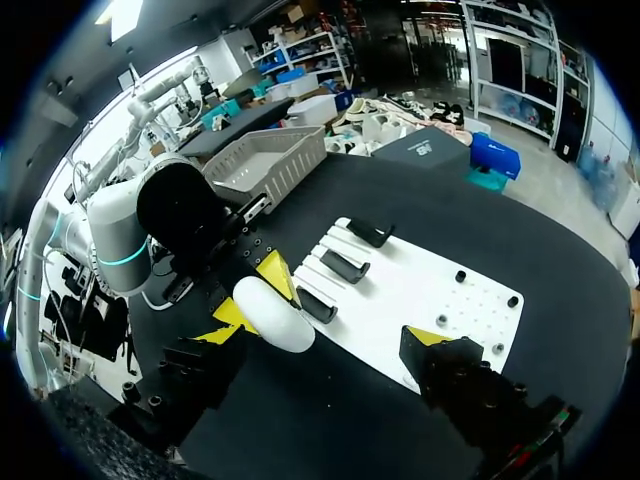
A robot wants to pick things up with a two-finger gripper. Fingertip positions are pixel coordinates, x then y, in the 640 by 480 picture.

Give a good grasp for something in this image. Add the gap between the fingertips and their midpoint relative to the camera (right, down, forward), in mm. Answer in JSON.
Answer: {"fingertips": [[336, 286], [355, 259]], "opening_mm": 43, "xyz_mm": [28, 27, 264]}

